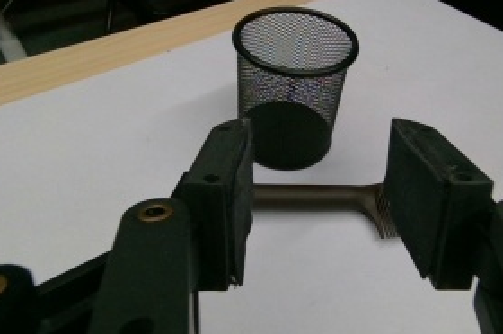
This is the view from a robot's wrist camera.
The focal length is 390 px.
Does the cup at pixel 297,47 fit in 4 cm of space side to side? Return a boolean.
False
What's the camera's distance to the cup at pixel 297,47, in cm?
Looks like 32.6 cm.
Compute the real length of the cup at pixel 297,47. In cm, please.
It's 12.7 cm long.
